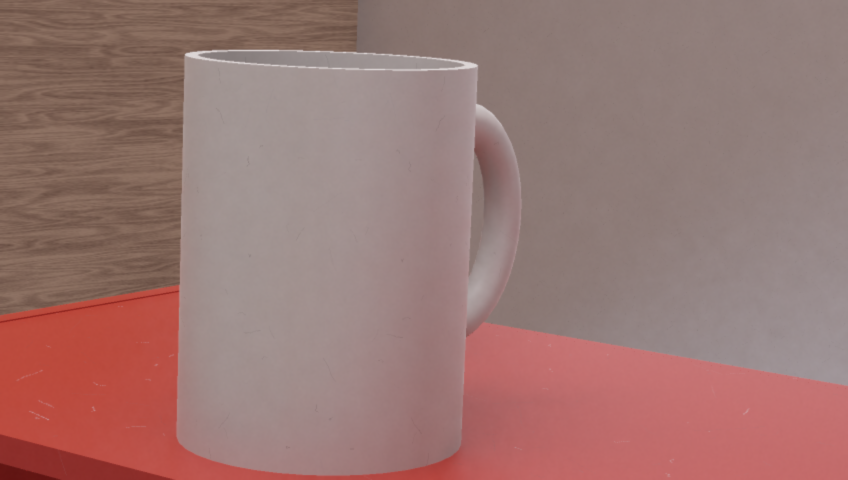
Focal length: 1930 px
What is the depth value of the mug at (334, 257) (feet)?
Answer: 1.4 feet
Compute the depth difference, the surface at (822, 174) minus the surface at (211, 198). (in feet)
Answer: 9.6 feet
What's the depth of the surface at (183, 266) in this frame (feet)?
Answer: 1.5 feet
